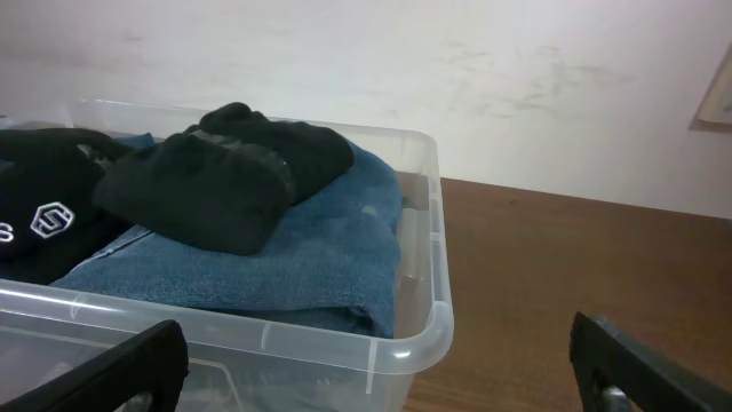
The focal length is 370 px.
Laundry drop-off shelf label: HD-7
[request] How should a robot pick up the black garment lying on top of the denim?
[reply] Pinch a fold and lift gently.
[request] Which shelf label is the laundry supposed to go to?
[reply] HD-7
[request] Range to the jeans @ x=309, y=252? No need to be exact. Spell it out.
[reply] Two hundred six millimetres.
[request] Give the depth of the black clothes @ x=229, y=177 relative to the camera. No need to be exact. Spell it out.
[reply] Two hundred twenty-eight millimetres.
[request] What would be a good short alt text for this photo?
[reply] Denim and black clothes in a clear plastic bin.
[request] Compute the depth difference, the point at x=685, y=337 minus the point at x=261, y=143. No need to be exact. Spell it out.
[reply] Sixty-eight millimetres.
[request] Distance from the black clothes @ x=229, y=177 to the jeans @ x=309, y=252? No need to be exact. Spell it out.
[reply] Seventy-one millimetres.
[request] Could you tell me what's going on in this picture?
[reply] A clear plastic bin holding folded blue denim and black clothing sits on a brown wooden surface against a scuffed white wall, with dark gripper fingers at the bottom edge.
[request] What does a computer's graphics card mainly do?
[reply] Renders images for the display.
